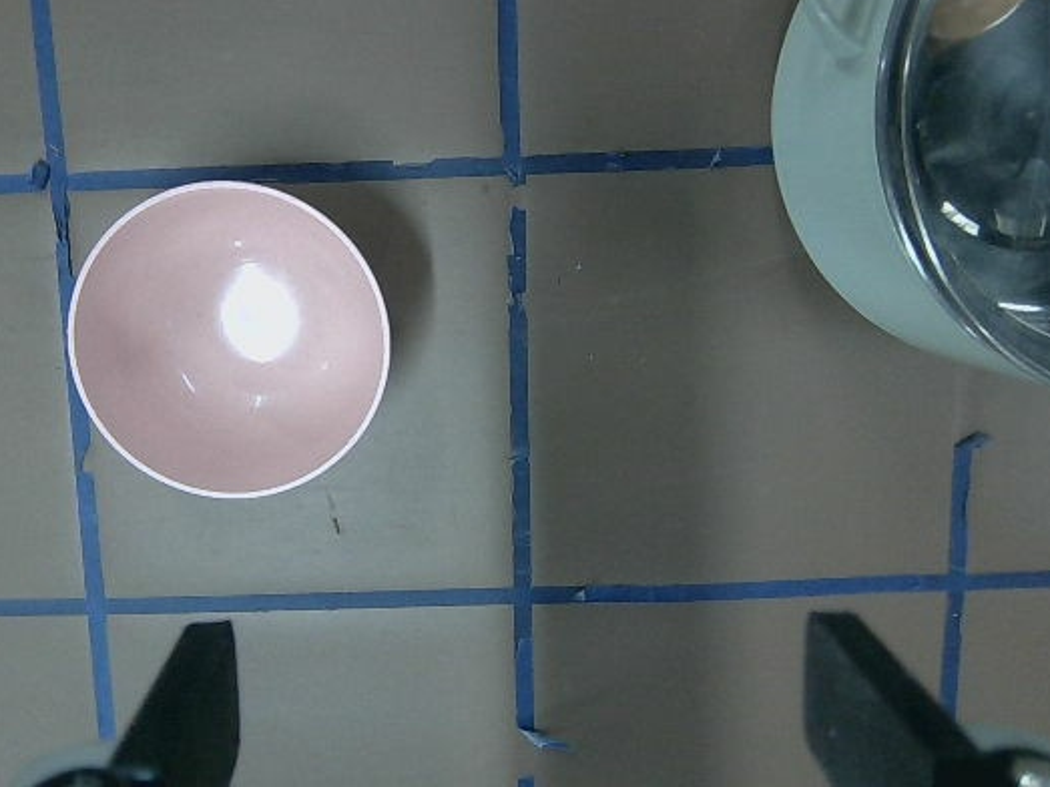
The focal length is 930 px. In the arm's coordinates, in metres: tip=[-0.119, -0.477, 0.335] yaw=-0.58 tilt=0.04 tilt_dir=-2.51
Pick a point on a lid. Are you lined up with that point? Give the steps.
Lid: pixel (980, 89)
Going straight down, the gripper lands at: (476, 322)
Offset right in the picture ≈ 0.232 m
Offset up in the picture ≈ 0.116 m
Picture right, in the arm's axes = (cos(yaw), sin(yaw)) = (cos(-0.58), sin(-0.58)) = (0.836, -0.548)
Picture up, in the arm's axes = (-sin(yaw), cos(yaw)) = (0.548, 0.836)
Move = offset right * picture right + offset up * picture up = 0.232 * (0.836, -0.548) + 0.116 * (0.548, 0.836) = (0.258, -0.030) m
Target = tip + move = (-0.119, -0.477) + (0.258, -0.030) = (0.139, -0.507) m
Distance to move = sqrt(0.258^2 + (-0.030)^2) = 0.260 m
Lined up (within 0.02 m)? 0.260 >= 0.02, so no
